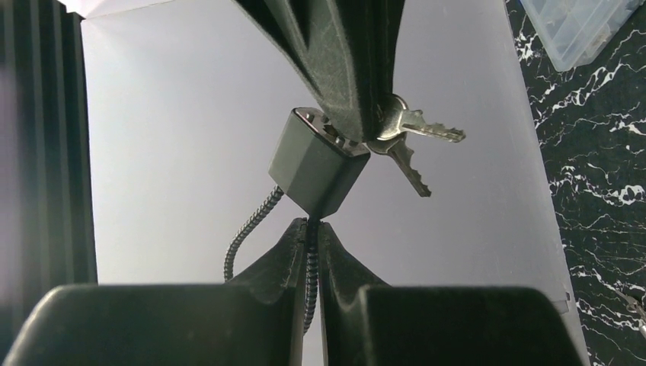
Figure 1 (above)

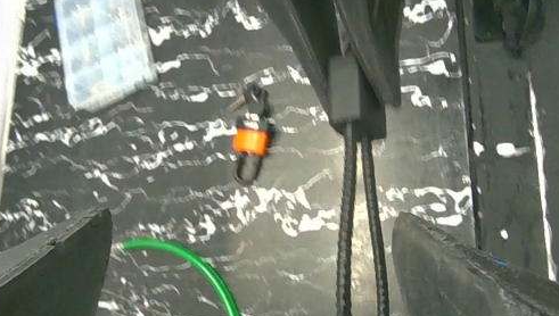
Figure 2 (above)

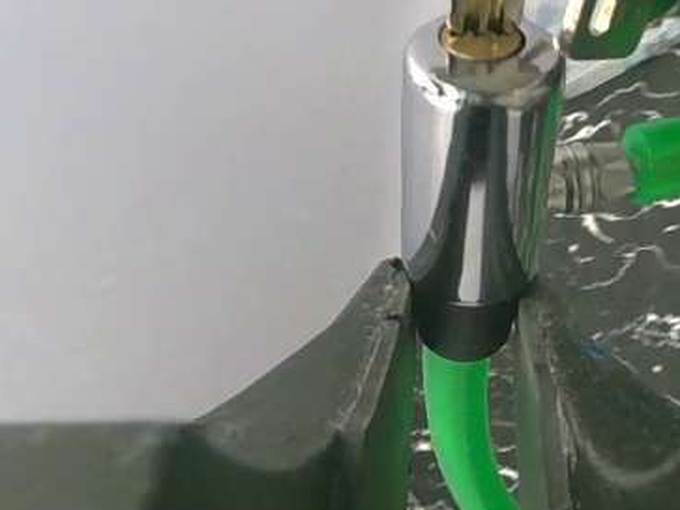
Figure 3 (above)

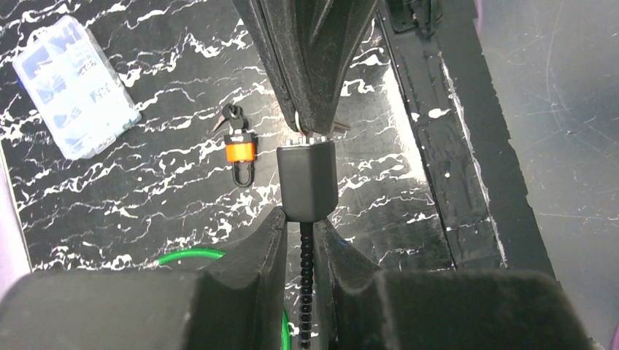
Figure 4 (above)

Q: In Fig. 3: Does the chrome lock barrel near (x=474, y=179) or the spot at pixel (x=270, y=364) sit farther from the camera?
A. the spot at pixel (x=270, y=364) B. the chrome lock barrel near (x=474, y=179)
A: A
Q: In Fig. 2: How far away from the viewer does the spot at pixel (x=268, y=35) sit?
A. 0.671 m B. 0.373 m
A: A
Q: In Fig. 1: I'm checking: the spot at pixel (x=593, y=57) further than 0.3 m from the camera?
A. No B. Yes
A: B
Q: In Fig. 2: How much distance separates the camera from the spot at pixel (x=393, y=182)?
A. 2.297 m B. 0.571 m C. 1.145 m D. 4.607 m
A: B
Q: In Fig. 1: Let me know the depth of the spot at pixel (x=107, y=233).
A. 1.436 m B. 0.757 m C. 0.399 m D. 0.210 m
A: B
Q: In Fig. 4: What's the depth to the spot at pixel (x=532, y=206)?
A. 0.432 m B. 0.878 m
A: A
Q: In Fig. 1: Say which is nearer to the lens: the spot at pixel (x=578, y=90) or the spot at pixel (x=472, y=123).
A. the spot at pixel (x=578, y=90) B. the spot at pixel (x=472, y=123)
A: A
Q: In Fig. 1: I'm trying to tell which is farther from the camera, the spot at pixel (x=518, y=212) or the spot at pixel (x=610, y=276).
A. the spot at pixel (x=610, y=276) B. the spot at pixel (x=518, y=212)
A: B
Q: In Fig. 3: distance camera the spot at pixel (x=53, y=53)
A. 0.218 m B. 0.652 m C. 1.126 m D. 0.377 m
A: B
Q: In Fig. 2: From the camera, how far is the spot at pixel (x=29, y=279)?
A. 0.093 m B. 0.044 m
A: A
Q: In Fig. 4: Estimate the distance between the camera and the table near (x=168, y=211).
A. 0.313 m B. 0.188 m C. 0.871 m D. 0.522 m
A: D
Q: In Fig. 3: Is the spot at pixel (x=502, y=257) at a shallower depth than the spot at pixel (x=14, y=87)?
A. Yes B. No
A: A
